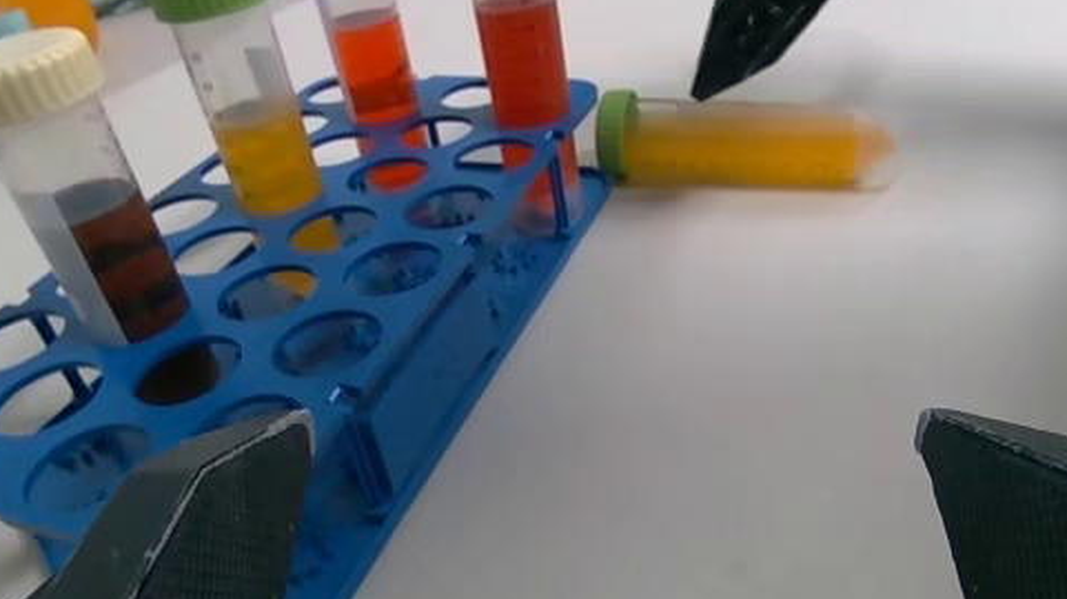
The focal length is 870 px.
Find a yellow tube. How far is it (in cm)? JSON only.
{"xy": [655, 140], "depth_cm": 35.3}
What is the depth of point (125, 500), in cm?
7.4
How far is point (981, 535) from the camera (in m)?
0.09
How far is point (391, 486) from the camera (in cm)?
22.4
